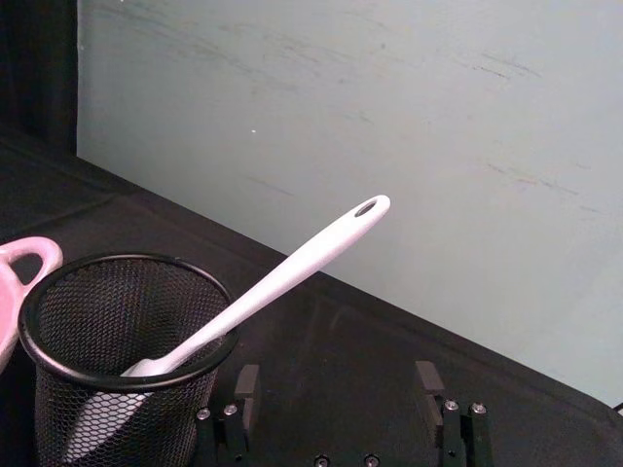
Question: Camera distance of the white spoon seen at 292,272 in cm? A rough figure will do.
Answer: 16 centimeters.

Question: Length of the straight line joining the surface at 394,250 and the white spoon seen at 292,272 in cm? A rough figure will do.
Answer: 58 centimeters.

Question: Between the surface at 18,49 and the surface at 559,138, which is further from where the shot was taken?
Answer: The surface at 18,49.

Question: Please determine how far apart the surface at 127,304 and the surface at 181,283 are. Answer in cm. A rough figure will do.
Answer: 3 centimeters.

